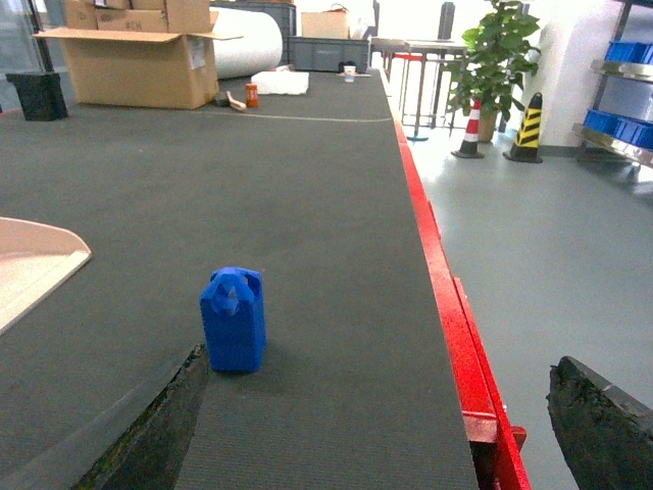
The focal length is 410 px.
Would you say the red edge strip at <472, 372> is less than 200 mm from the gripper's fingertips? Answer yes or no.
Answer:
No.
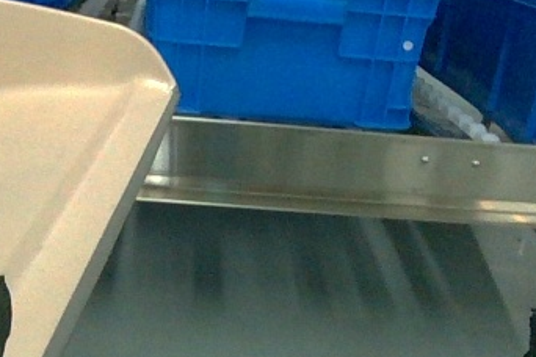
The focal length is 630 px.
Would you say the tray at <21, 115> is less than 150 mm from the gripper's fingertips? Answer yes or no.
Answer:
No.
